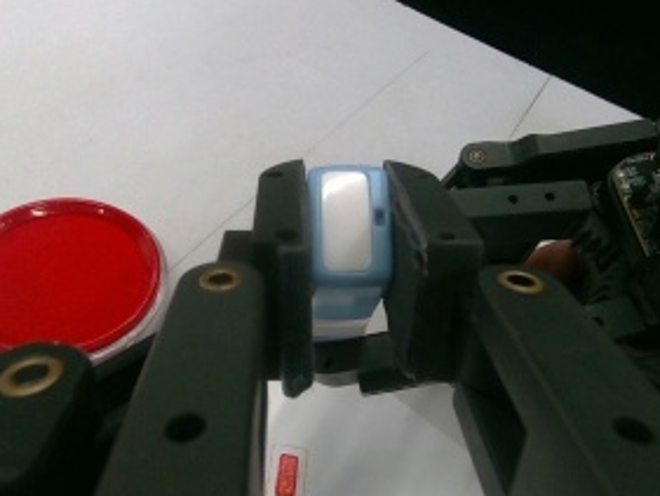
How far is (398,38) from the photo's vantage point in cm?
42.5

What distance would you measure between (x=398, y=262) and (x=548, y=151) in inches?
2.91

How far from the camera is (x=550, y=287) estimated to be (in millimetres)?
79

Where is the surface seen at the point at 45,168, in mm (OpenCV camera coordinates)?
(-141, -40, 244)

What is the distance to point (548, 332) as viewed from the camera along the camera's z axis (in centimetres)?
6.8

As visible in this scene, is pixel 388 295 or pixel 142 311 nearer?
pixel 388 295

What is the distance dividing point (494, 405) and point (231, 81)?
0.298m

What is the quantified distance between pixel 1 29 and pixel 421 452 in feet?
1.136

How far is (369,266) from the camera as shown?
0.100 meters

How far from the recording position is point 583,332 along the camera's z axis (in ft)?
0.224

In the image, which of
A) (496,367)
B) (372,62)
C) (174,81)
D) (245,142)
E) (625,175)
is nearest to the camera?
(496,367)

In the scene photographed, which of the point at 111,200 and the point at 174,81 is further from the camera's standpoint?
the point at 174,81

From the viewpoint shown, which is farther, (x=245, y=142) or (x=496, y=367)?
(x=245, y=142)

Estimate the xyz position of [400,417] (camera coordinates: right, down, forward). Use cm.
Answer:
(2.8, 6.8, 20.4)

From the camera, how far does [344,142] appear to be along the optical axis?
0.316 meters

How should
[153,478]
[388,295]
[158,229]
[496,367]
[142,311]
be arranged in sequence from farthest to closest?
1. [158,229]
2. [142,311]
3. [388,295]
4. [496,367]
5. [153,478]

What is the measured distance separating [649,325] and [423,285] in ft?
0.245

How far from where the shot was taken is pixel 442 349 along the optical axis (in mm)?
91

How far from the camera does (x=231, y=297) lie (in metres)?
0.074

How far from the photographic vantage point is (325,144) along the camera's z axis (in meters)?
0.311

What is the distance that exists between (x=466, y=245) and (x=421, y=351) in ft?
0.069

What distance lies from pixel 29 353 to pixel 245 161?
23.1cm

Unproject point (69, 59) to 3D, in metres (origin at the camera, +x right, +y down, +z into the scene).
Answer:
(-0.162, -0.117, 0.307)
